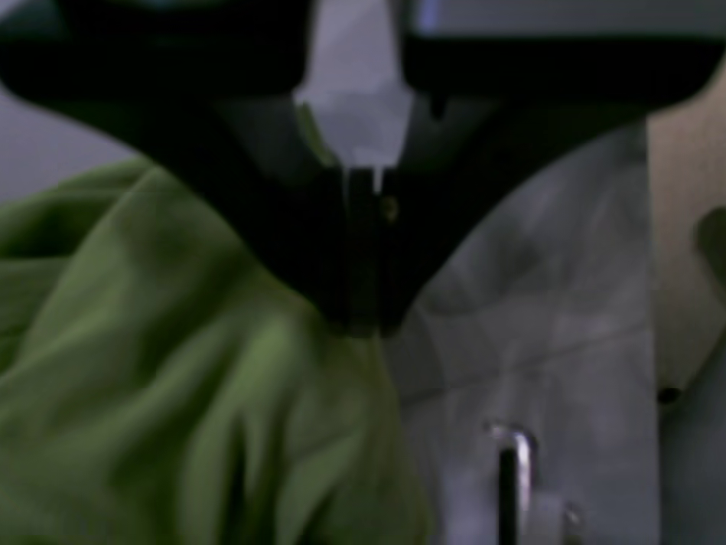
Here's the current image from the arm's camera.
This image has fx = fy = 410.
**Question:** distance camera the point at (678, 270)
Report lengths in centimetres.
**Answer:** Its depth is about 114.5 centimetres.

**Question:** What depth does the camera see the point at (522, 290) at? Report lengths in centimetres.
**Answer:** Estimated at 18.8 centimetres.

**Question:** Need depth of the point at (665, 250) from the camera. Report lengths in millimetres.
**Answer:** Roughly 1118 millimetres.

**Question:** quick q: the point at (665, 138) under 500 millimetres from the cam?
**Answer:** nope

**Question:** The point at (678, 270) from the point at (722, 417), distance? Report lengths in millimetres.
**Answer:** Somewhere around 629 millimetres.

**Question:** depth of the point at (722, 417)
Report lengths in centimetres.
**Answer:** It's roughly 64.2 centimetres from the lens.

